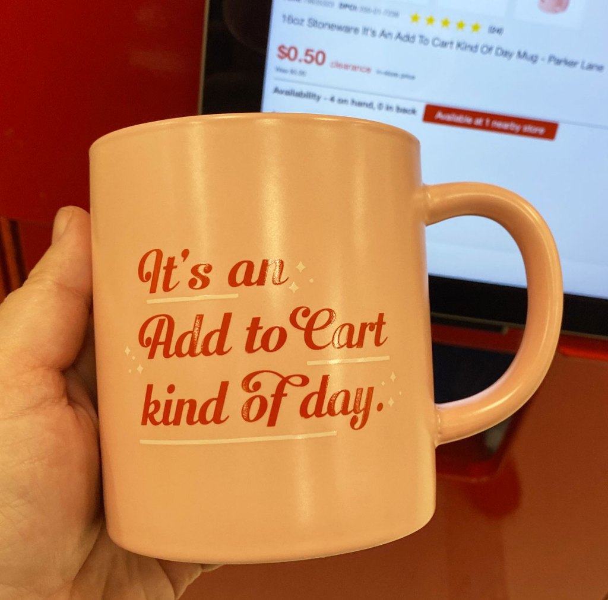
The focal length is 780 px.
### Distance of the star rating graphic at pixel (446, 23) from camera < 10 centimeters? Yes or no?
No.

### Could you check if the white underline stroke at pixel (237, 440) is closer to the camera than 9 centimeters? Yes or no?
No.

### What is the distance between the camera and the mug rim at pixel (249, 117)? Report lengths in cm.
Approx. 19.4 centimeters.

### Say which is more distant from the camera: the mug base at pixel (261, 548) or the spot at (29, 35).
The spot at (29, 35).

